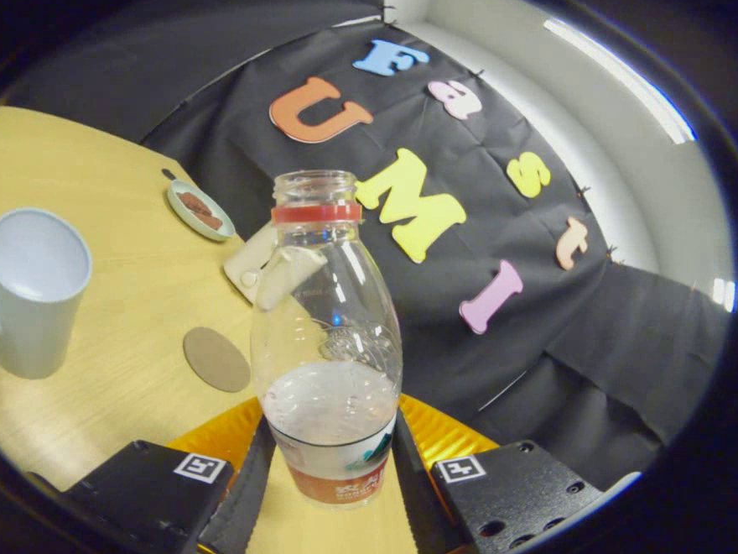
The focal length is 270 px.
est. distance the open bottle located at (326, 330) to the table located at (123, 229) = 467 millimeters
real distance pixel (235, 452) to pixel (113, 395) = 195 millimeters
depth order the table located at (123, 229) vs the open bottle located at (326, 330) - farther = The table
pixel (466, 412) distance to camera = 935 millimeters
